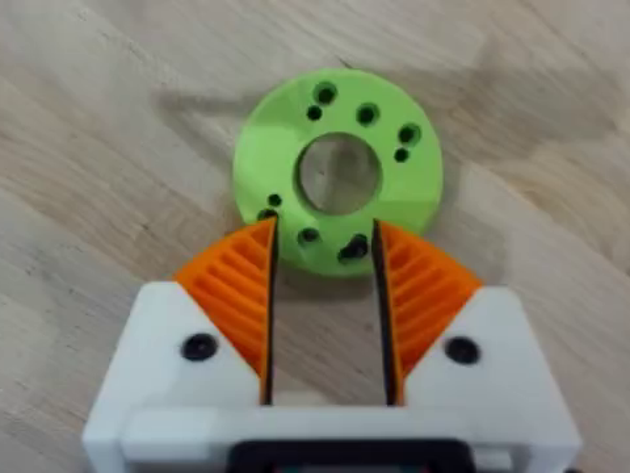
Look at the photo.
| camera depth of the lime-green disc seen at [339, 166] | 22.2 centimeters |
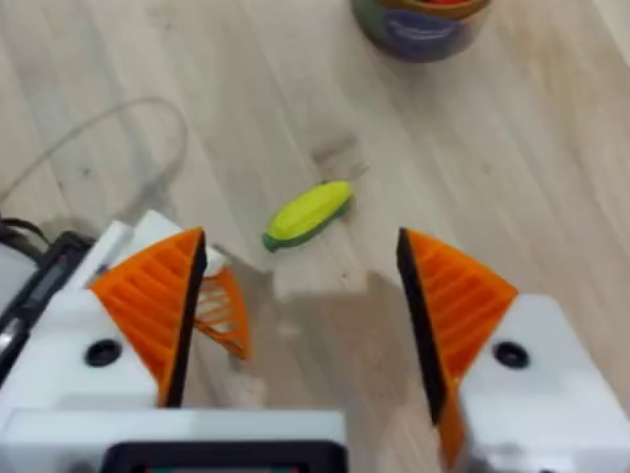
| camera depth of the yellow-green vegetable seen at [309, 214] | 42.1 centimeters |
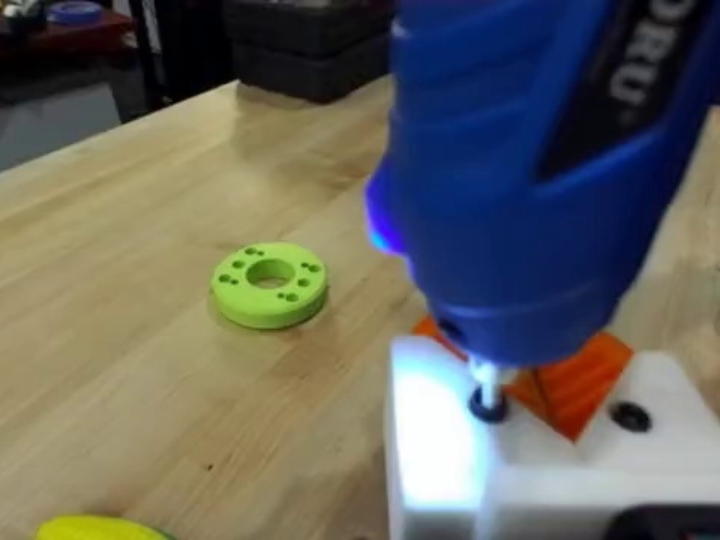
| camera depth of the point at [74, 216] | 52.3 centimeters |
